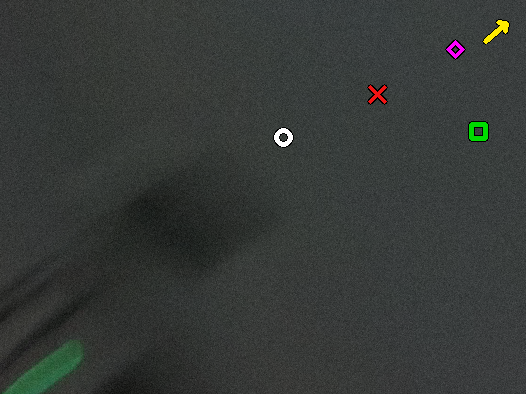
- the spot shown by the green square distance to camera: 535 millimeters.
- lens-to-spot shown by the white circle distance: 580 millimeters.
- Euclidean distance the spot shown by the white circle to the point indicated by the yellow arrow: 134 millimeters.
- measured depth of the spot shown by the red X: 548 millimeters.
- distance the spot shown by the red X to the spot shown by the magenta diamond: 47 millimeters.
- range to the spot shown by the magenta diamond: 520 millimeters.
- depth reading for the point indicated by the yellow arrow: 504 millimeters.
